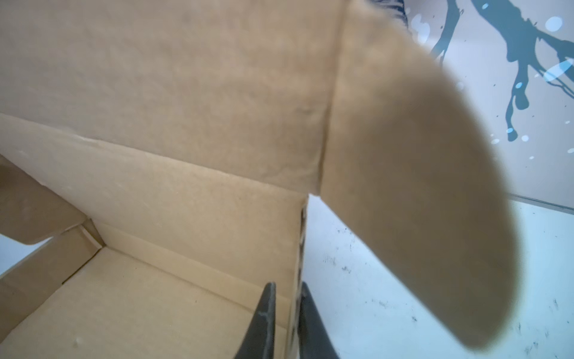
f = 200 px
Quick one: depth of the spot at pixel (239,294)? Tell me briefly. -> Its depth is about 0.228 meters.
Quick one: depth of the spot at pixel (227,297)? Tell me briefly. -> Its depth is about 0.240 meters.
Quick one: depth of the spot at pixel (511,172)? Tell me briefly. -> Its depth is about 0.397 meters.
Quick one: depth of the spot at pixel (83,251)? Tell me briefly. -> Its depth is about 0.271 meters.
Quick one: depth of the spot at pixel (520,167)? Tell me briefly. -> Its depth is about 0.388 meters.
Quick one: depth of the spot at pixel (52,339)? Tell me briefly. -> Its depth is about 0.213 meters.
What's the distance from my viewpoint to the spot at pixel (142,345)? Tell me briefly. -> 0.214 meters.
